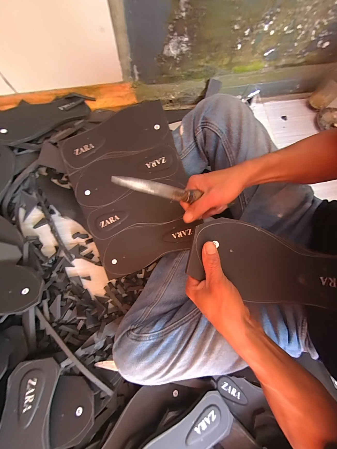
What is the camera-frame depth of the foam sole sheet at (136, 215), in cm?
41.0
